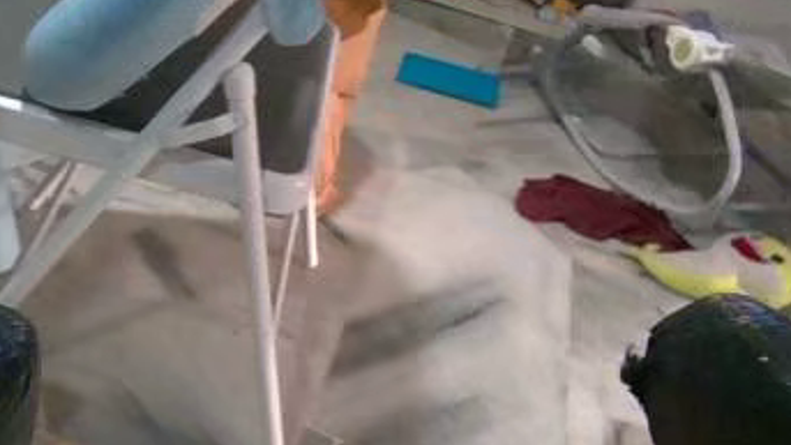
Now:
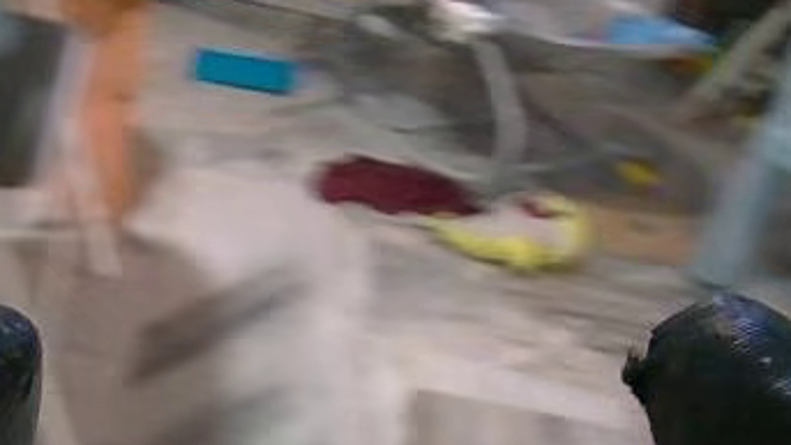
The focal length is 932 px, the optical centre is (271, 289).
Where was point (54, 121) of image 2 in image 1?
[321, 114]
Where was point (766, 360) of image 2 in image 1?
on the gripper
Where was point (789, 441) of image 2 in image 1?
on the gripper
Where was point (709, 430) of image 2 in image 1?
on the gripper
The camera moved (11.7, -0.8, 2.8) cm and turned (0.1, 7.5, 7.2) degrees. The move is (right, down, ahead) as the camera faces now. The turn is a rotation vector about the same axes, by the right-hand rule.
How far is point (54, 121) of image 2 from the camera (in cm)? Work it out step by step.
In image 1: (321, 114)
Lens distortion: small
Without the rotation = (321, 114) rotated by (-0.1, -7.5, -7.2) degrees = (177, 118)
Parallax in x = 177 − 54 = 123 px
Pixels from centre = 177 − 271 = -94 px
Depth = (focal length × move right − pixels from centre × move ahead) / parallax = (932 × 11.7 − (-94) × 2.8) / 123 = (10904.4 − (-263.2)) / 123 = 11167.6 / 123 = 90.8 cm
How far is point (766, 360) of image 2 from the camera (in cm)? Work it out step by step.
In image 1: it moves with the camera, so can't triangulate
Estimated depth ≈ 8.2 cm
